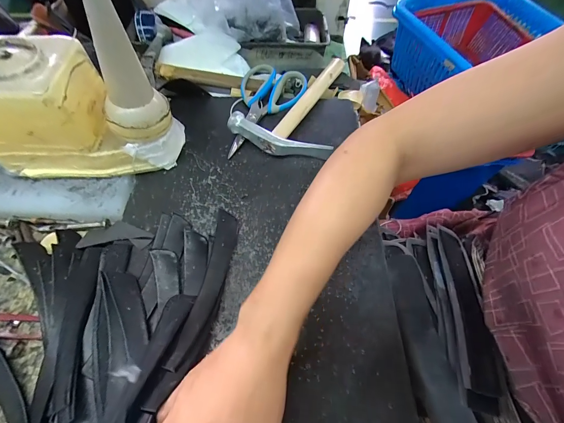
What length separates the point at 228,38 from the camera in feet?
1.464

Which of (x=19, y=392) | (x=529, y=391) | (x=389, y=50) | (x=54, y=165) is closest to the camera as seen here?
(x=529, y=391)

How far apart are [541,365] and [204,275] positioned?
299 millimetres

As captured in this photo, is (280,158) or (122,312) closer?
(122,312)

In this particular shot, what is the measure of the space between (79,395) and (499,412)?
1.137 ft

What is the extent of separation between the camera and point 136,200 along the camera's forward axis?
0.351m

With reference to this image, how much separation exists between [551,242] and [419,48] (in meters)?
0.763

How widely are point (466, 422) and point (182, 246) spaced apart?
0.305 metres

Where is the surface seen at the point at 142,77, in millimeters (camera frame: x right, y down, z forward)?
(-146, -140, 303)

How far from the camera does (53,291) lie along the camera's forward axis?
0.995ft

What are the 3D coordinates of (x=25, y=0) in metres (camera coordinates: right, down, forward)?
(-0.400, -0.328, 0.452)

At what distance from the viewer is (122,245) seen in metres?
0.315

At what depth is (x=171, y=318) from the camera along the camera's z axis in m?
0.274

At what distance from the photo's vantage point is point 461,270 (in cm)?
31.5

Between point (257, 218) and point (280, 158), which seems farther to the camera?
point (280, 158)

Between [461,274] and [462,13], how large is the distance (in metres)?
0.876

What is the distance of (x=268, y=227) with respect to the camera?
1.108 feet

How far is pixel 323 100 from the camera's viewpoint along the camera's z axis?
44.9 cm

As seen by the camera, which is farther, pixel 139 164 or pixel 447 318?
pixel 139 164

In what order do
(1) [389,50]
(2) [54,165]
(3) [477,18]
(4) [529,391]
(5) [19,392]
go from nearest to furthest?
(4) [529,391] < (5) [19,392] < (2) [54,165] < (3) [477,18] < (1) [389,50]

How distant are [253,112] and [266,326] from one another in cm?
31.0

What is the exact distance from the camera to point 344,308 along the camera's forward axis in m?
0.290

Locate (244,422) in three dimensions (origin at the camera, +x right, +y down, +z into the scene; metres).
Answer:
(-0.023, 0.132, 0.182)
